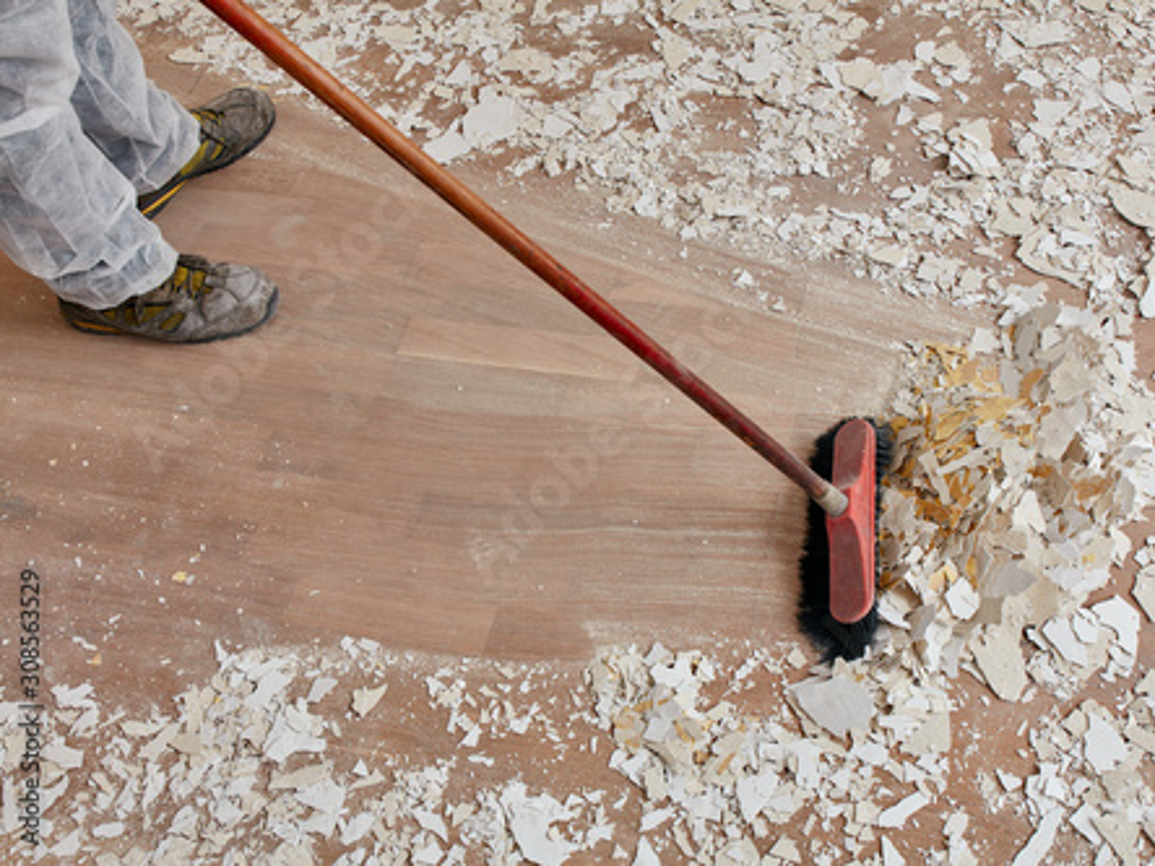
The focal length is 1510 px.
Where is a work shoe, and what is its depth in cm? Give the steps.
Position in the image: (188, 305)
Opposite edges: (68, 323), (277, 292)
Apparent size = √((277 − 68)² + (323 − 292)²) = 211 px
Real size ≈ 30.5 cm
Distance = focal length × real size ÷ apparent size = 1510 × 30.5 ÷ 211 = 218.3 cm
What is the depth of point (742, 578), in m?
1.965
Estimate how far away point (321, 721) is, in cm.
187.2
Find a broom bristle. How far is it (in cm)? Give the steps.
Position in the image: (820, 563)
Opposite edges: (828, 659), (846, 419)
Apparent size = √((846 − 828)² + (659 − 419)²) = 241 px
Real size ≈ 30.3 cm
Distance = focal length × real size ÷ apparent size = 1510 × 30.3 ÷ 241 = 189.8 cm
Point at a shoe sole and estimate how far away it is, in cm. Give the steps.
Position in the image: (159, 339)
Opposite edges: (74, 328), (274, 313)
Apparent size = √((274 − 74)² + (328 − 313)²) = 201 px
Real size ≈ 29.8 cm
Distance = focal length × real size ÷ apparent size = 1510 × 29.8 ÷ 201 = 223.9 cm
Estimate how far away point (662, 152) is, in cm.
240.2
